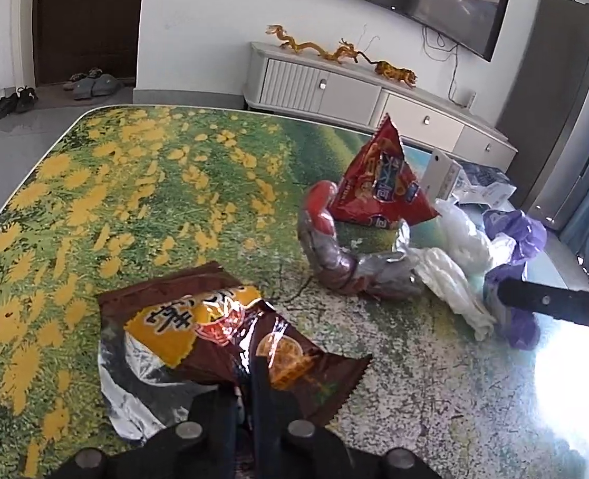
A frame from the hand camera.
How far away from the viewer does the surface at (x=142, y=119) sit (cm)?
30 cm

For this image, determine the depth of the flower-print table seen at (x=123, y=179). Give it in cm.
21 cm

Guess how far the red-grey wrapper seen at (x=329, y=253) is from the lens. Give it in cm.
16 cm

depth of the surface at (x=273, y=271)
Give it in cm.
18 cm

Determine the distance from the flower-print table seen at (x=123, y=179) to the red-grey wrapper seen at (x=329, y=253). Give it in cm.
16 cm

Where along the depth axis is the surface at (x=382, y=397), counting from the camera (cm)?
14 cm

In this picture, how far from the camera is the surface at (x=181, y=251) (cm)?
17 cm

